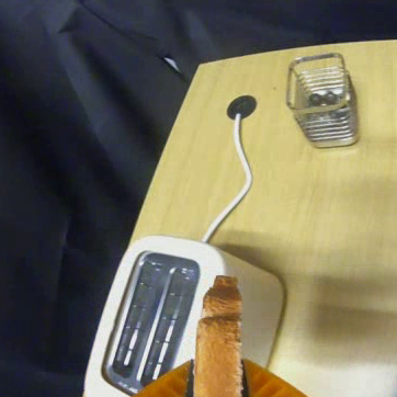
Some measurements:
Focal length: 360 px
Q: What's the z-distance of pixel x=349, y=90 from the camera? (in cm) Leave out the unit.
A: 39.1
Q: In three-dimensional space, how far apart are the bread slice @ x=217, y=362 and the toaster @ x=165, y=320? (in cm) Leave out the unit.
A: 19.6
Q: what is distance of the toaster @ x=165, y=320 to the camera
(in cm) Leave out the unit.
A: 29.0
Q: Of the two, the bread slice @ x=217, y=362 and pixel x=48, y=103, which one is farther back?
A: pixel x=48, y=103
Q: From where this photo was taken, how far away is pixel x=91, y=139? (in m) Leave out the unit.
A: 0.905
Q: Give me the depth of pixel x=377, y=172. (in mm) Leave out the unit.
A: 408
